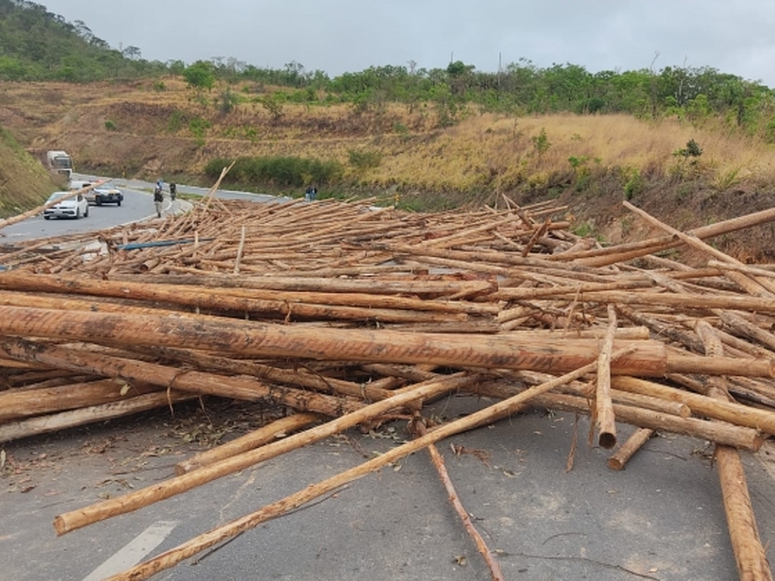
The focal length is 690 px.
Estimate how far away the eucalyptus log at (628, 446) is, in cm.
449.6
